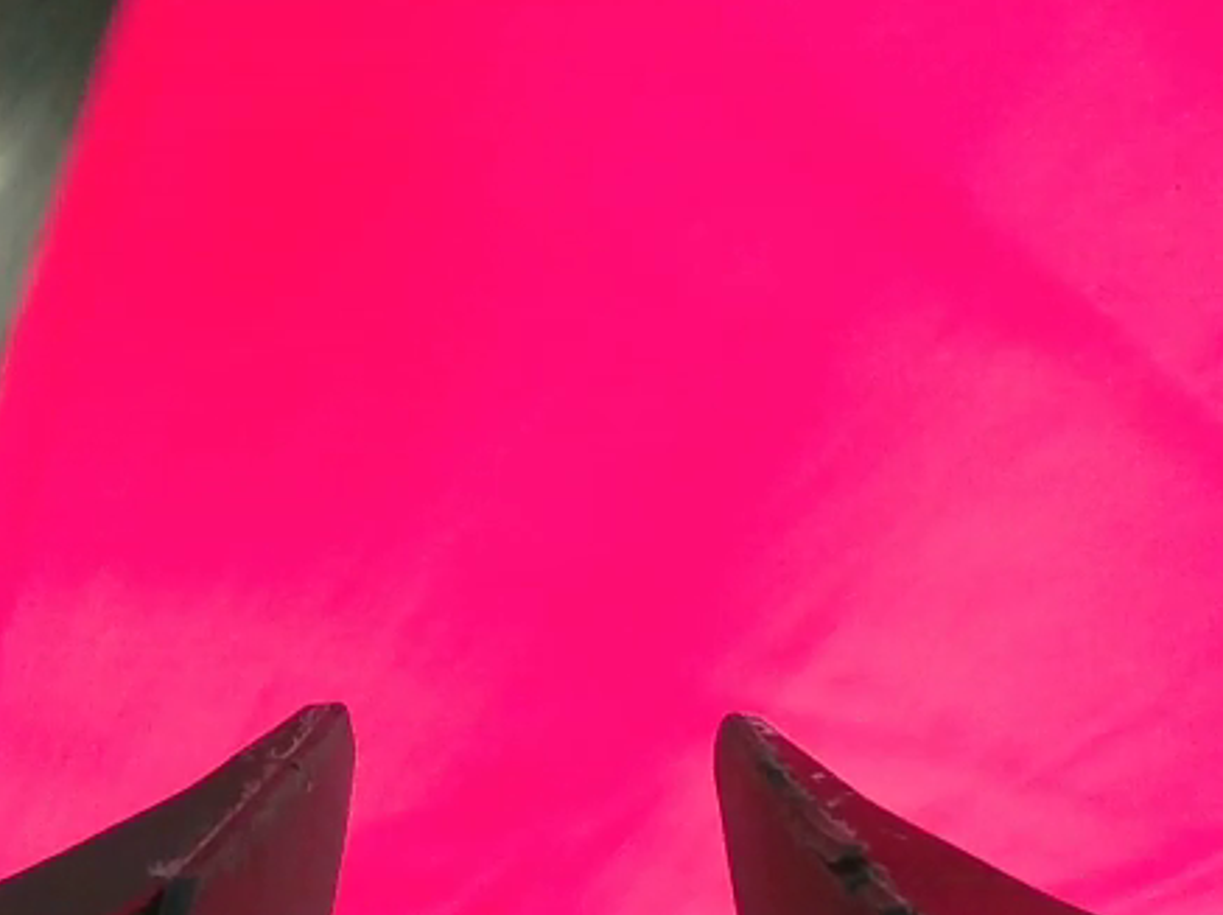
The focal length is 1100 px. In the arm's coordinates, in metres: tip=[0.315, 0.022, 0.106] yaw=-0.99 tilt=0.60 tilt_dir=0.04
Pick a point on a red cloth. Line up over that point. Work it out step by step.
Red cloth: at (577, 337)
Where the gripper would land: (390, 539)
Offset right in the image ~ 0.041 m
Offset up in the image ~ 0.041 m
Image right, in the arm's axes = (cos(yaw), sin(yaw)) = (cos(-0.99), sin(-0.99)) = (0.549, -0.836)
Image up, in the arm's axes = (-sin(yaw), cos(yaw)) = (0.836, 0.549)
Move = offset right * image right + offset up * image up = 0.041 * (0.549, -0.836) + 0.041 * (0.836, 0.549) = (0.057, -0.012) m
Target = tip + move = (0.315, 0.022) + (0.057, -0.012) = (0.372, 0.010) m
Distance to move = sqrt(0.057**2 + (-0.012)**2) = 0.058 m
Already lined up (within 0.02 m)? 0.058 >= 0.02, so no
